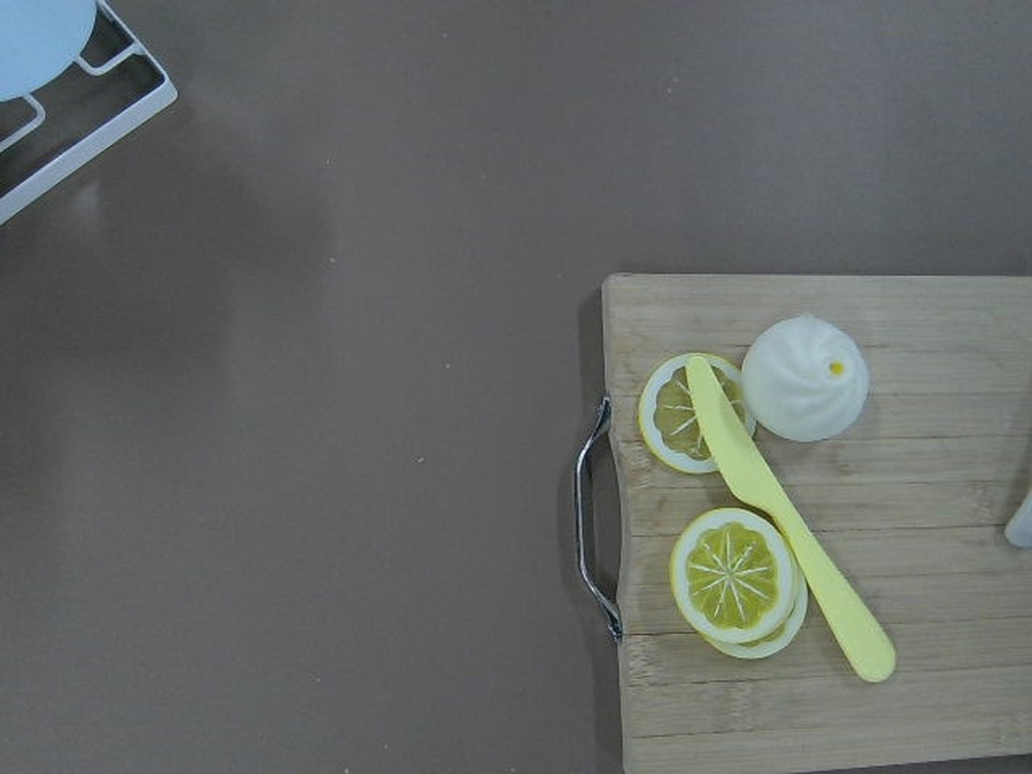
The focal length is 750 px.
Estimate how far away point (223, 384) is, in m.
0.359
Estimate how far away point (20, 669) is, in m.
0.327
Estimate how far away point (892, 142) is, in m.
0.423
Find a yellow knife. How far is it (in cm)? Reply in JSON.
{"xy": [865, 644], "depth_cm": 35.0}
